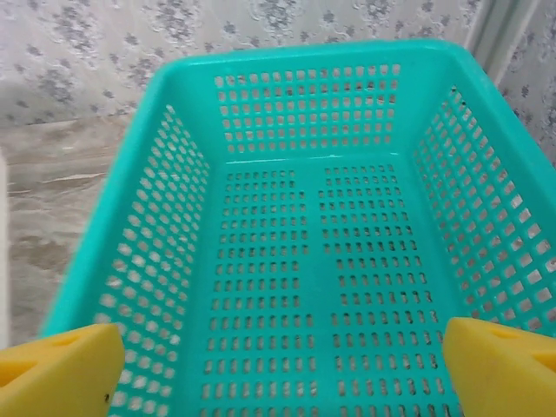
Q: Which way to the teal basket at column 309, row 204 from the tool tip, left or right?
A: right
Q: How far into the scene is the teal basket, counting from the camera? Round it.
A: around 0.32m
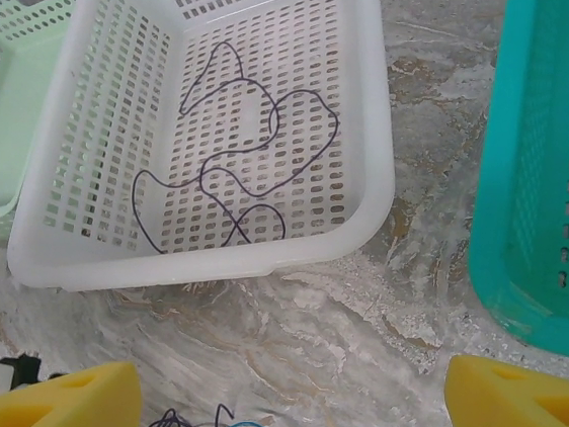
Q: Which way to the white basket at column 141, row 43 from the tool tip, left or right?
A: left
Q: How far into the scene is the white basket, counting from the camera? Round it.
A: around 0.39m
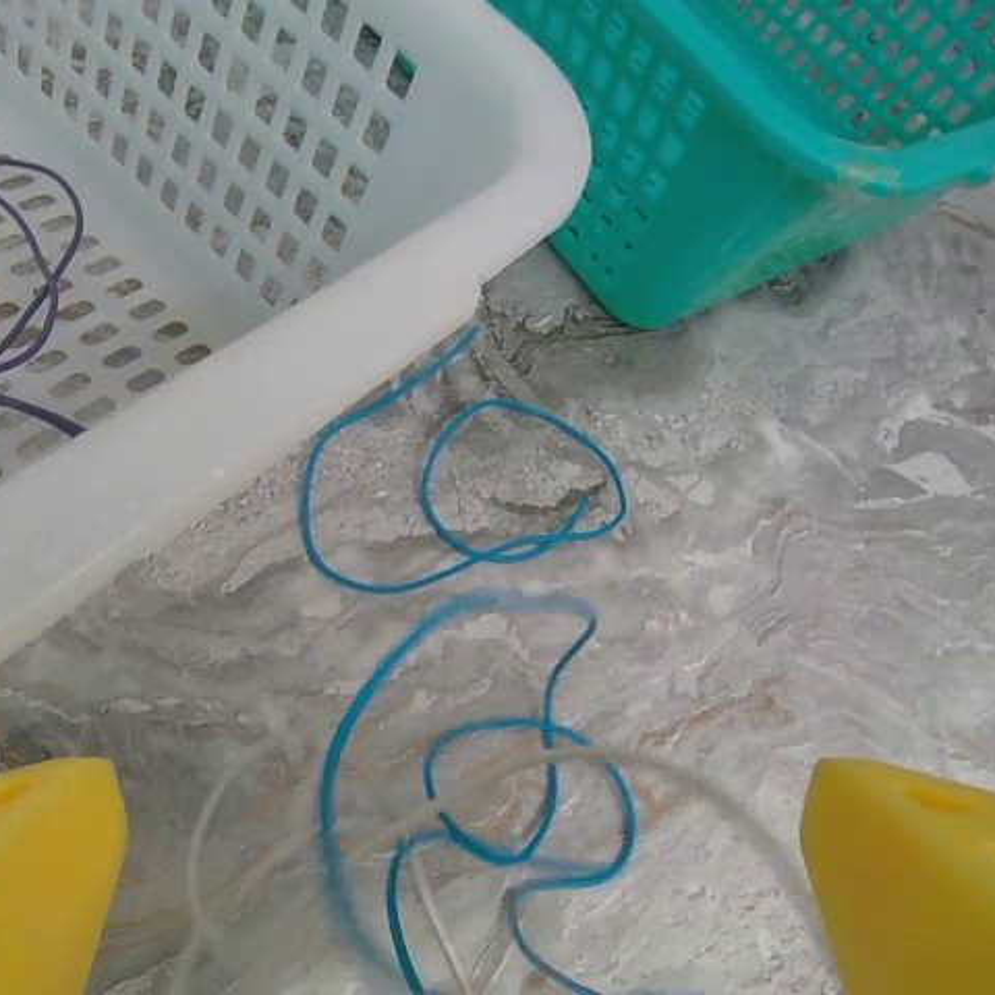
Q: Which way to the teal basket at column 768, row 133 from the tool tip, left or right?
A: right
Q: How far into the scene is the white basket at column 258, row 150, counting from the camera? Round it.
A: around 0.21m
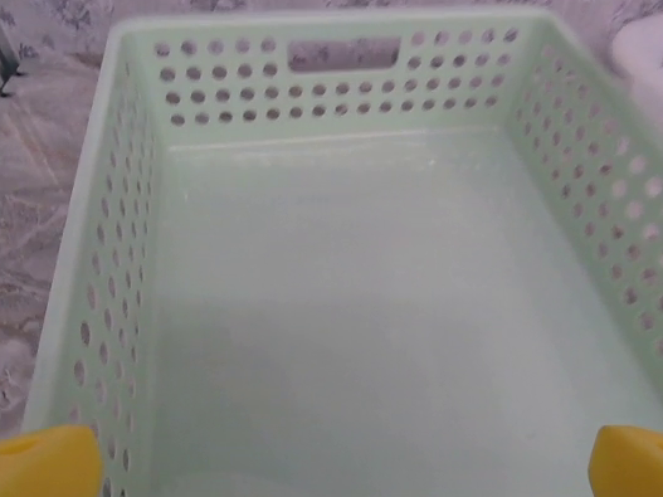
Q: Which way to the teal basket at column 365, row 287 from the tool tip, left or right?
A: right
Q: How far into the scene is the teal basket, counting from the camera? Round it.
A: around 0.26m
